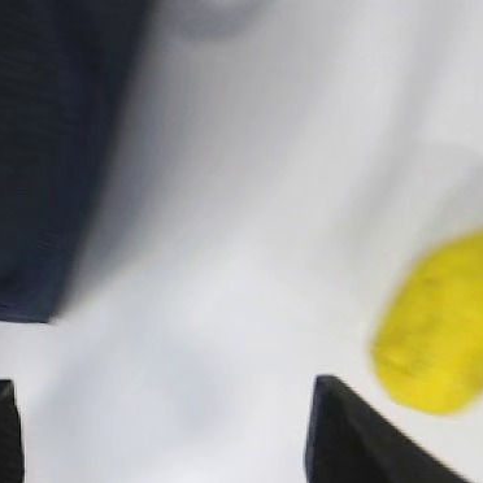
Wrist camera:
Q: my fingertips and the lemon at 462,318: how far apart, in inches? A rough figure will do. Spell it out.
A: five inches
